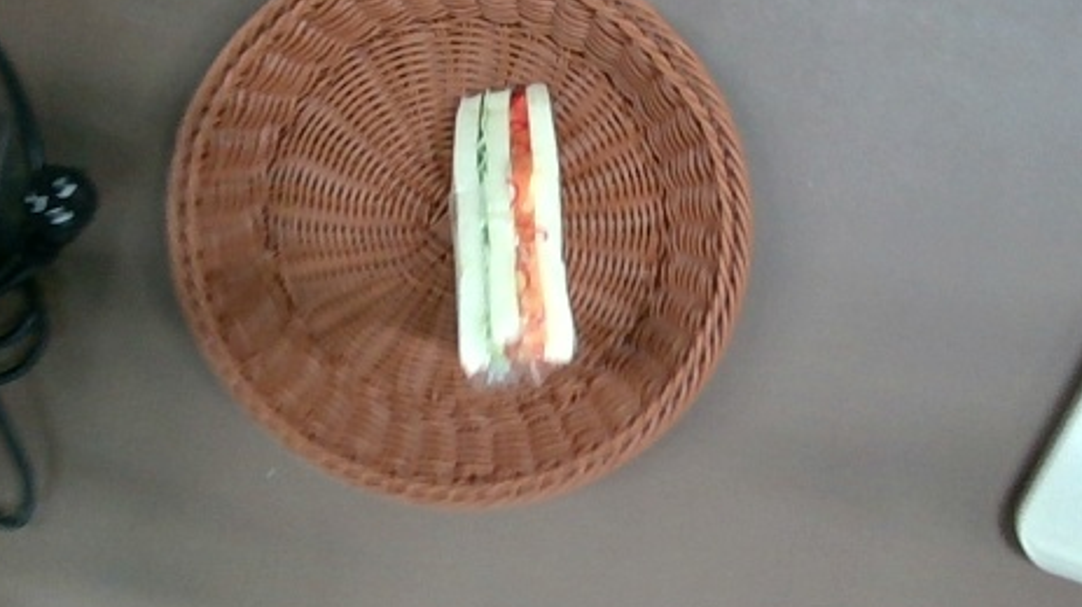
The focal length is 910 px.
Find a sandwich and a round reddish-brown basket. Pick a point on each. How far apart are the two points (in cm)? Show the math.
Sandwich: pixel (512, 236), depth ≈ 41.1 cm
Round reddish-brown basket: pixel (297, 285), depth ≈ 50.2 cm
Difference in the image plane ≈ 12.4 cm
Depth difference = 50.2 - 41.1 = 9.1 cm
Straight-line distance = √(difference in the image plane² + depth difference²) = √(12.4² + 9.1²) = 15.4 cm
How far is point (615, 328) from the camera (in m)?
0.51
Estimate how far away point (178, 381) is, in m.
0.53
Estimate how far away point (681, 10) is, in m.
0.48
